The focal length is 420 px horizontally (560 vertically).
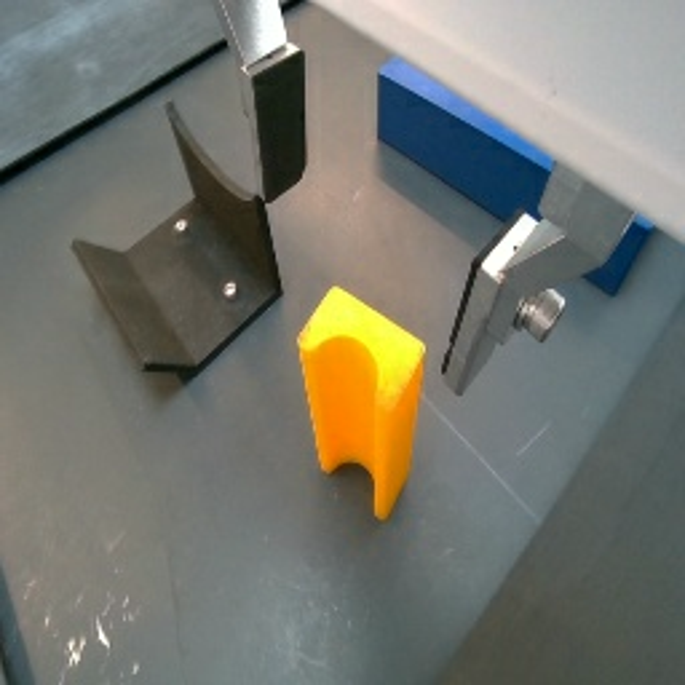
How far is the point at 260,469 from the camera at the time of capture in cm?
26.2

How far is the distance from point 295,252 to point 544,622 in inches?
9.84

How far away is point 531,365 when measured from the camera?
280 millimetres

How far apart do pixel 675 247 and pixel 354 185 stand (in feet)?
0.830

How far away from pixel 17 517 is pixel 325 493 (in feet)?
0.635

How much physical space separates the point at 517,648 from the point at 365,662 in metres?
0.074

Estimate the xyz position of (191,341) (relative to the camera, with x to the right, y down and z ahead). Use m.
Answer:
(-0.103, -0.002, 0.301)

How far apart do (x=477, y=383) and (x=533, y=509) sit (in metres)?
0.067

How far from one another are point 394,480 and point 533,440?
0.326ft

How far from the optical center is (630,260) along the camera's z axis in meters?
0.279

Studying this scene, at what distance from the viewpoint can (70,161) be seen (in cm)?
42.2

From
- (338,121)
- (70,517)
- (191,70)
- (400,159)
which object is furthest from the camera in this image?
(191,70)

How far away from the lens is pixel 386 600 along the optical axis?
22.4 cm

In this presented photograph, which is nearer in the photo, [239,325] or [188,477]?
[188,477]

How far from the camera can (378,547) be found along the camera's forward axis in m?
0.236

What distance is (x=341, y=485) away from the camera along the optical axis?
9.99 inches

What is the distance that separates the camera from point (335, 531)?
24.2 cm

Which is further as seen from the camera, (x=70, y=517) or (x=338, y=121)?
(x=338, y=121)

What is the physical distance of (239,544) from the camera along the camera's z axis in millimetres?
242

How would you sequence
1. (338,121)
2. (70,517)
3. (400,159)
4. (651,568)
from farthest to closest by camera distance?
(338,121) > (400,159) > (70,517) > (651,568)

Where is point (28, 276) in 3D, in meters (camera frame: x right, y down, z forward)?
(-0.261, -0.044, 0.354)

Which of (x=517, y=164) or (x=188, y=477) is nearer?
(x=188, y=477)

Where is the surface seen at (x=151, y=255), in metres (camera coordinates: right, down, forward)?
(-0.151, -0.055, 0.343)
